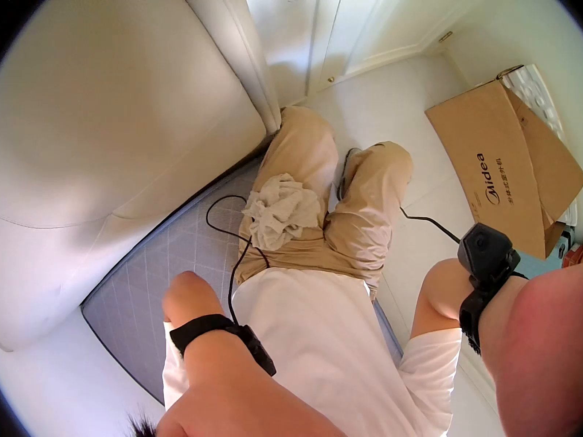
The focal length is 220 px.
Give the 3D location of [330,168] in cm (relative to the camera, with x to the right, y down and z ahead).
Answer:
(9.8, -12.8, 55.6)

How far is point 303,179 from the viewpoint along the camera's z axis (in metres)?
0.513

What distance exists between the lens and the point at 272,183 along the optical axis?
0.465 metres

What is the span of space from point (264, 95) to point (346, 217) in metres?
0.364

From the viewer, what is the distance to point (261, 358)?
19.5 cm

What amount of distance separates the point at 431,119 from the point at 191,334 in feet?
4.432

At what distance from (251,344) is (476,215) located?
1402 millimetres

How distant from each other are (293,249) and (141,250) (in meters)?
0.570

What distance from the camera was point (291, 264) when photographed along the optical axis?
53.6 cm

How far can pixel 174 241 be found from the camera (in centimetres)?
68.4

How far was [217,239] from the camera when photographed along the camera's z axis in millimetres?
687

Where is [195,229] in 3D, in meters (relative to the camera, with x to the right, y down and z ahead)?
(-0.311, 0.035, 0.679)

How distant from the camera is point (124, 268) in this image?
702mm

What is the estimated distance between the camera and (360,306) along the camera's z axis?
0.398m

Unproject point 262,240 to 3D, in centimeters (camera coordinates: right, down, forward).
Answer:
(-6.4, 4.8, 49.7)

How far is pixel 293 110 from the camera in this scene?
0.499 m
